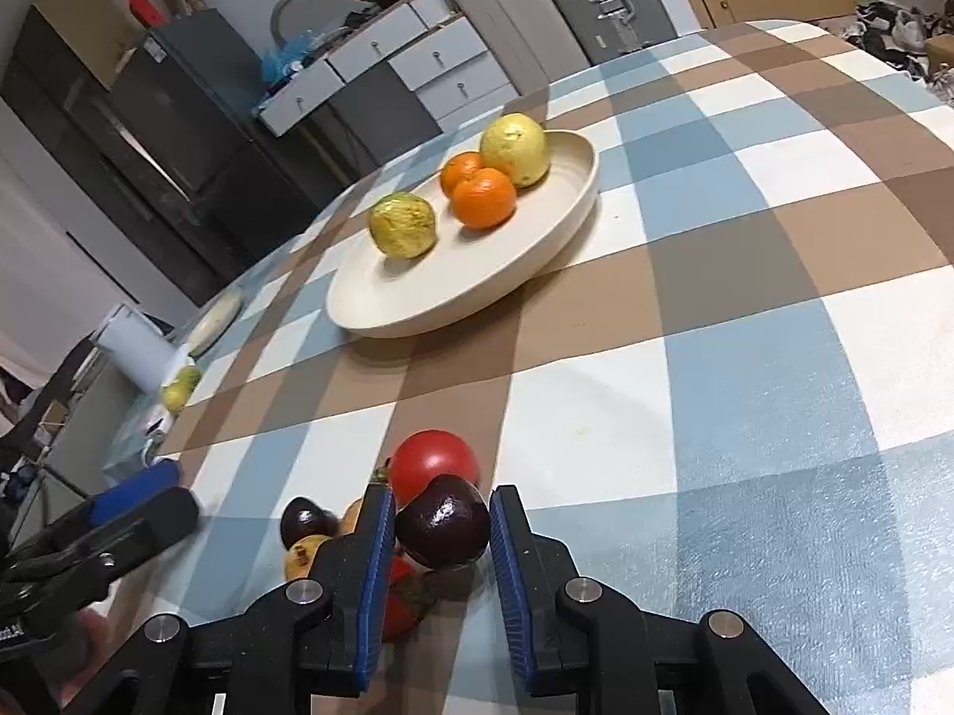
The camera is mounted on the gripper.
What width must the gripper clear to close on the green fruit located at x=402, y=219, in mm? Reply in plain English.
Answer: Measured across, the green fruit located at x=402, y=219 comes to 44 mm.
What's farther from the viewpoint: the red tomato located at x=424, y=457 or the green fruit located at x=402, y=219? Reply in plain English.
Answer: Of the red tomato located at x=424, y=457 and the green fruit located at x=402, y=219, the one sitting further away is the green fruit.
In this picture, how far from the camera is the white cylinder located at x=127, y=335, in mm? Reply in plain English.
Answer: The camera sees the white cylinder located at x=127, y=335 at a depth of 989 mm.
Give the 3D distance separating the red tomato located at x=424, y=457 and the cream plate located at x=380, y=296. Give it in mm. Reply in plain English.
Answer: From the red tomato located at x=424, y=457 to the cream plate located at x=380, y=296 it is 183 mm.
